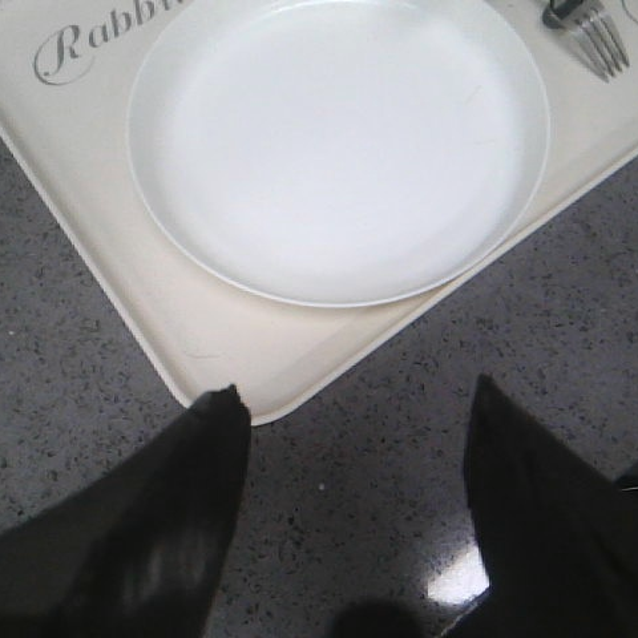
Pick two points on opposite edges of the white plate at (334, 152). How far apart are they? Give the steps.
Real span ≈ 18.3 cm
Opposite edges: (130, 153), (545, 153)
Span in the image = 545 - 130 = 415 px
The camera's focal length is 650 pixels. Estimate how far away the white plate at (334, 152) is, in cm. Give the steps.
Distance = focal length × real span / span in the image = 650 × 18.3 / 415 = 28.7 cm
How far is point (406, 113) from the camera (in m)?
0.313
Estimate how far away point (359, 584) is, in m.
0.237
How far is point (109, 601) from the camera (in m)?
0.072
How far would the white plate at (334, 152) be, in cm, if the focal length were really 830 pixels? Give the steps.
Distance = focal length × real span / span in the image = 830 × 18.3 / 415 = 36.6 cm
